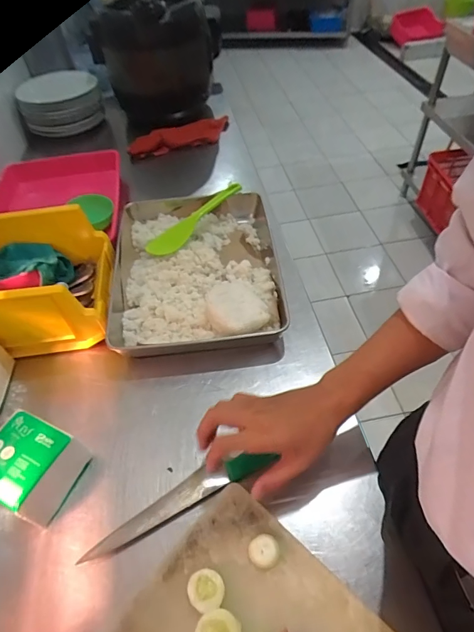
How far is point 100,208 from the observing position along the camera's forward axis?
835 mm

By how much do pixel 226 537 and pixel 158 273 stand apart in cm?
43.7

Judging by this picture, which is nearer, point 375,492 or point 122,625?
point 122,625

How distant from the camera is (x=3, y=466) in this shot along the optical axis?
45.6cm

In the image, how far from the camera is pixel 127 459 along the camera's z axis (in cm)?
52.9

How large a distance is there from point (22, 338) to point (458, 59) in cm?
210.6

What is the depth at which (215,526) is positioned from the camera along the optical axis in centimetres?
45.9

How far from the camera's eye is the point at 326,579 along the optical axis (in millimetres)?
424

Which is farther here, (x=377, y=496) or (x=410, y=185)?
(x=410, y=185)

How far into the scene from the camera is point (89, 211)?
83.6 cm

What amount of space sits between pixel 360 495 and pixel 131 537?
0.910 feet

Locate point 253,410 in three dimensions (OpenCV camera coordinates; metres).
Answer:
(0.019, 0.109, 0.452)

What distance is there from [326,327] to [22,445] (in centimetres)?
146.7

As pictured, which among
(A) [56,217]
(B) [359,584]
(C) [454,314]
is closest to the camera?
(C) [454,314]

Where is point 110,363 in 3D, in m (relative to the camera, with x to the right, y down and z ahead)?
(-0.202, 0.075, 0.626)

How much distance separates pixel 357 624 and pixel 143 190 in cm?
107.2

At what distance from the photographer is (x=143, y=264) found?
0.72 m

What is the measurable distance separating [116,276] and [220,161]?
1.430ft

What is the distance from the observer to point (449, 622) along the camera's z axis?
0.36 meters

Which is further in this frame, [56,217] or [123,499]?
[56,217]

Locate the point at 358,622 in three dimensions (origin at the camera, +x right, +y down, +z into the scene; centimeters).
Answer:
(12.4, 31.1, 39.8)

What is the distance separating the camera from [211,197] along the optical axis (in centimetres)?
78.4

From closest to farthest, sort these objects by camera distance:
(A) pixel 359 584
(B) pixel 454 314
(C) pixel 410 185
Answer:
1. (B) pixel 454 314
2. (A) pixel 359 584
3. (C) pixel 410 185
